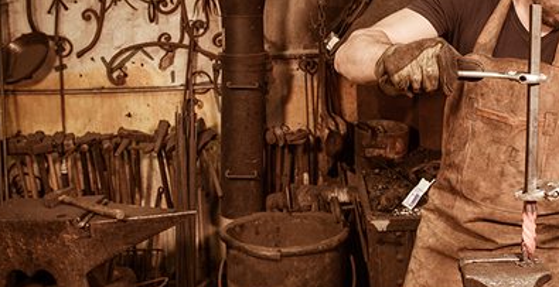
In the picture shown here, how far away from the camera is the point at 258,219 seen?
356 centimetres

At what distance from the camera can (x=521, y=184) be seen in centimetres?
210

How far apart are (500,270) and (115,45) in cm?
330

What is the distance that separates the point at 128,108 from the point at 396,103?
1.74 m

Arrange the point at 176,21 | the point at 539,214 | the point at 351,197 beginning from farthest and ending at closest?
the point at 176,21 → the point at 351,197 → the point at 539,214

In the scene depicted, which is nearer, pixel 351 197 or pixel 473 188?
pixel 473 188

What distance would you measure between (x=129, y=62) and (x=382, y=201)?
81.0 inches

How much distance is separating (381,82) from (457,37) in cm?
64

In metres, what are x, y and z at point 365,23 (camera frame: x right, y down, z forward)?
(0.45, -0.63, 3.37)

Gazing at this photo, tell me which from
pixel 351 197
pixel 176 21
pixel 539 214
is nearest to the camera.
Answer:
pixel 539 214

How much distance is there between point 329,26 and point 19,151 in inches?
80.9

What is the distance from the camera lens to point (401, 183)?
133 inches

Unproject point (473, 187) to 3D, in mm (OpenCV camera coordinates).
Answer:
(650, 148, 2145)

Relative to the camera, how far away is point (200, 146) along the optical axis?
13.6 feet

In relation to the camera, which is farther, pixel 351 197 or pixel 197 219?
pixel 197 219

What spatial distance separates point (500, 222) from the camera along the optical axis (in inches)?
83.4

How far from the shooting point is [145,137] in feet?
13.9

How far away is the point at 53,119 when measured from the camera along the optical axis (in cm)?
437

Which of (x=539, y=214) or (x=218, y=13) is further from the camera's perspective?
(x=218, y=13)

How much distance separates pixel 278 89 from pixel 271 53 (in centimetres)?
25

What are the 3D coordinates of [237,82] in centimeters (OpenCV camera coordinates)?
(-24, -35, 381)

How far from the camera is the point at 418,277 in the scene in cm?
221

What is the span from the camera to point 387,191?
323 centimetres
